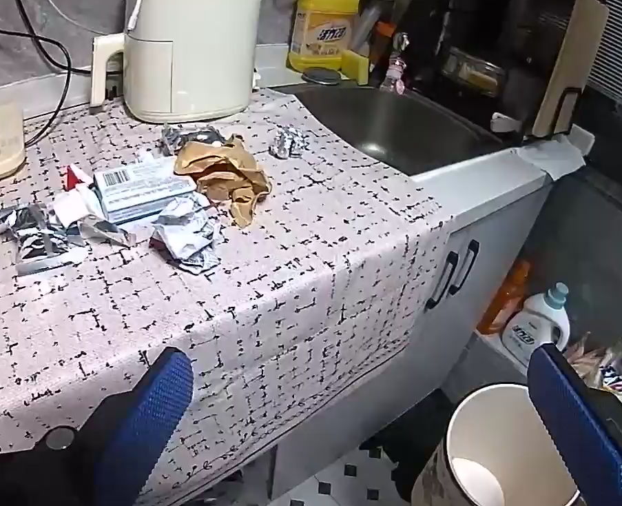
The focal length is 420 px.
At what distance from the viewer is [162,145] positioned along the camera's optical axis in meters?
0.558

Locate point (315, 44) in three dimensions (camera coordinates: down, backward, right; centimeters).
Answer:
(-44.2, -82.7, 0.2)

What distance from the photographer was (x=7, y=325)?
11.81 inches

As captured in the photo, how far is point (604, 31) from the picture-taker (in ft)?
2.261

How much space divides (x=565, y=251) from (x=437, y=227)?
654 mm

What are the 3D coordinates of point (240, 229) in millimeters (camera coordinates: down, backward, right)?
(-25, -443, -74)

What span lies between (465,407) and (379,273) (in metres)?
0.280

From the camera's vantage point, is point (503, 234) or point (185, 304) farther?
point (503, 234)

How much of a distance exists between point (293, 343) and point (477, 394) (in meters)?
0.318

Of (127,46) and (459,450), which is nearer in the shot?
(127,46)

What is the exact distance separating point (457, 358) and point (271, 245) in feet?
3.077

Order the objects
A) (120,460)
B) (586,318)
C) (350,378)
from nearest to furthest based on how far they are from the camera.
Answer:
1. (120,460)
2. (350,378)
3. (586,318)

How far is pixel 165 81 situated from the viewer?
0.543 metres

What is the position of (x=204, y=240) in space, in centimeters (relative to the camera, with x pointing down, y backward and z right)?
(-1.1, -37.1, -9.5)

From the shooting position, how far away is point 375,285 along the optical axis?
0.483 metres

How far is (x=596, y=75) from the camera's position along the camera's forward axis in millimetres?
751

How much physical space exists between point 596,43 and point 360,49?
0.549 meters

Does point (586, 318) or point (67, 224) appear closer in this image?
point (67, 224)

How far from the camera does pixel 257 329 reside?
38.8cm

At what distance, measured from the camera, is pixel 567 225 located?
0.914 m

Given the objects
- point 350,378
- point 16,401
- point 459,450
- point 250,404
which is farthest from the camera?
point 459,450

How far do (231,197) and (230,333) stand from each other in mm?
176

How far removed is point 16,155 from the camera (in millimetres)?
446
